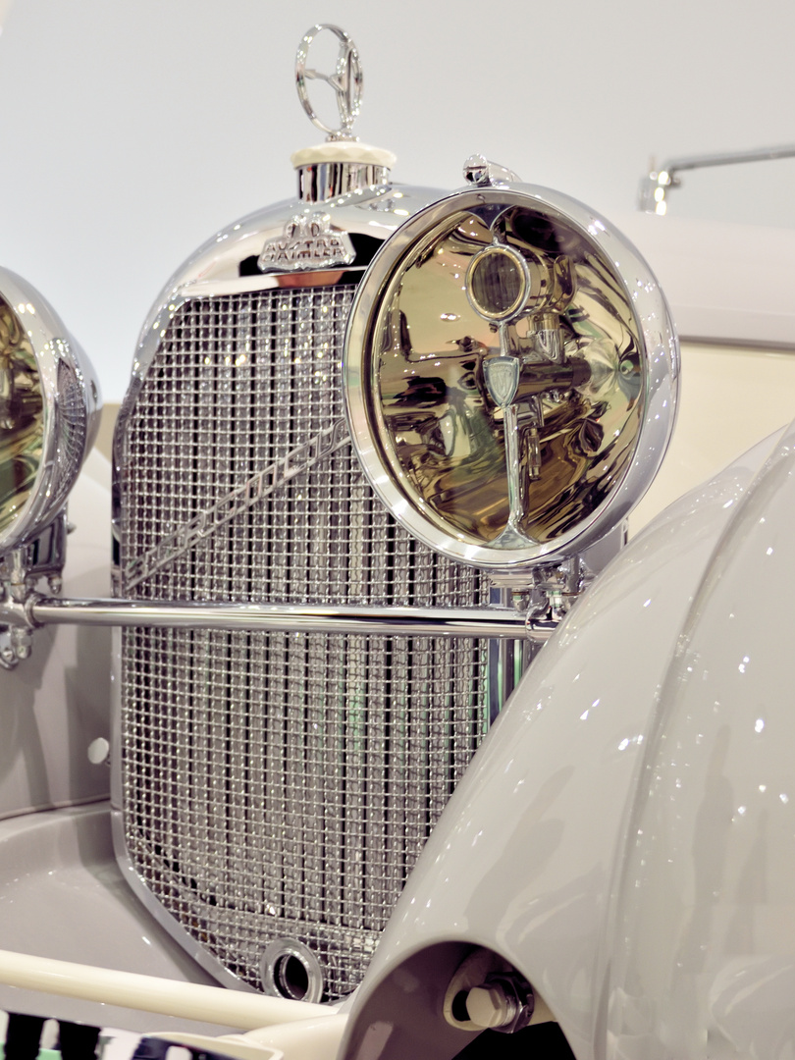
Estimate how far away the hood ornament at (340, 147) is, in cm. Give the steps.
Endpoints: (307, 30), (355, 190)
Physical size ≈ 14.8 cm
Size in pixels = √((355 − 307)² + (190 − 30)²) = 167 px
Focal length ≈ 2120 px
Depth = focal length × physical size ÷ size in pixels = 2120 × 14.8 ÷ 167 = 187.9 cm
